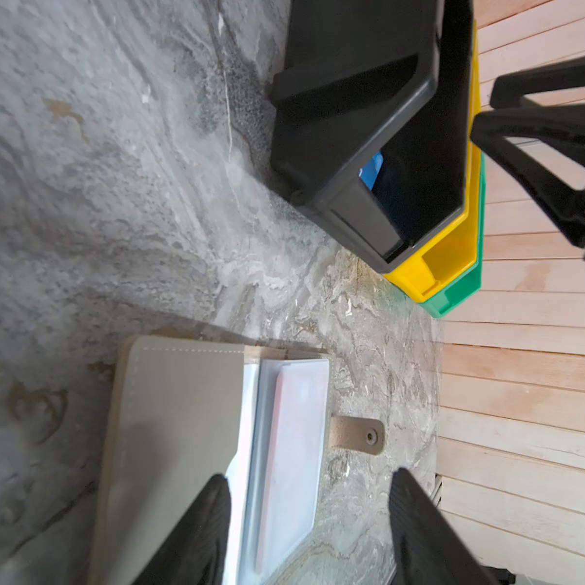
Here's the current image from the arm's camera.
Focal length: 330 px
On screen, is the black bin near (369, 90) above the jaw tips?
yes
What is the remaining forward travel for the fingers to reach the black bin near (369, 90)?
roughly 3.8 in
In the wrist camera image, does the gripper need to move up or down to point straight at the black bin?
up
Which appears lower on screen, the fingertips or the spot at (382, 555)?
the spot at (382, 555)
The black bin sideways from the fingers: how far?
right 1.1 in
